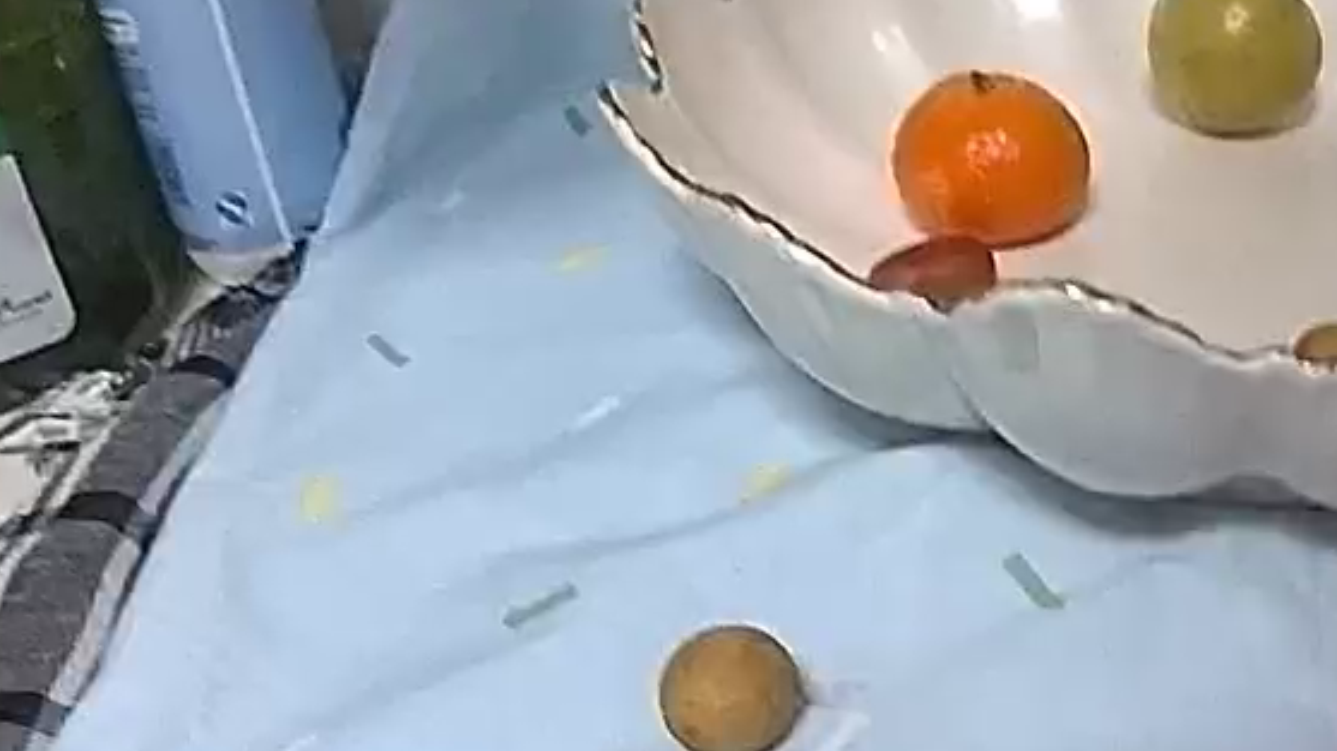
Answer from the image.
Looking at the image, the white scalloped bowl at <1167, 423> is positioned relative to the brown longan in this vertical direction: up.
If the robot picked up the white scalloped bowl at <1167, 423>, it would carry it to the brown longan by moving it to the left in the frame.
